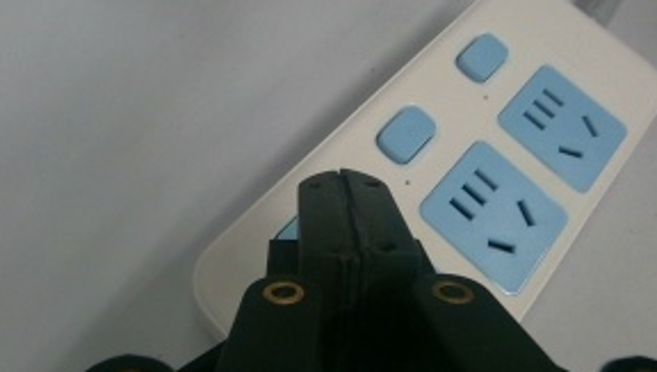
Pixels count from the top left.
[request] Which sits closer to the camera, the point at (x=573, y=12) or the point at (x=10, y=270), in this frame?
[reply] point at (x=10, y=270)
[request] Checking: how far is the point at (x=475, y=30) from my camera right now? Give it in centimetres. Leave out the unit.
[reply] 16.8
[request] In this image, which is closer: the point at (x=156, y=23) or the point at (x=480, y=252)?
[reply] point at (x=480, y=252)
